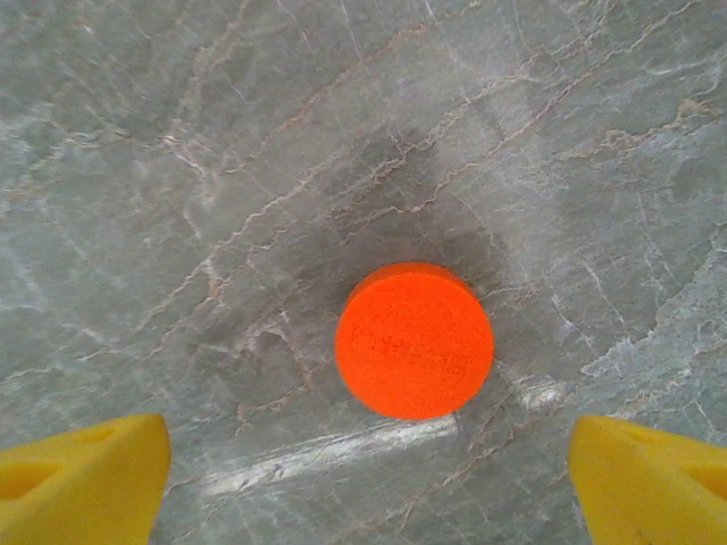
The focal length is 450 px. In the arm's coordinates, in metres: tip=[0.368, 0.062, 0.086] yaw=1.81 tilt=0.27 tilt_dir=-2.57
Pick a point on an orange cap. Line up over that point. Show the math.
Orange cap: pixel (415, 346)
Where the gripper would land: (383, 348)
Error right in the picture ≈ 0.010 m
Error up in the picture ≈ 0.001 m
Picture right, in the arm's axes = (cos(yaw), sin(yaw)) = (cos(1.81), sin(1.81)) = (-0.237, 0.972)
Picture up, in the arm's axes = (-sin(yaw), cos(yaw)) = (-0.972, -0.237)
Move = error right × picture right + error up × picture up = 0.010 × (-0.237, 0.972) + 0.001 × (-0.972, -0.237) = (-0.003, 0.009) m
Goal = tip + move = (0.368, 0.062) + (-0.003, 0.009) = (0.365, 0.071) m
Length of the move = √((-0.003)² + 0.009²) = 0.009 m
Lined up already (within 0.02 m)? 0.009 < 0.02, so yes
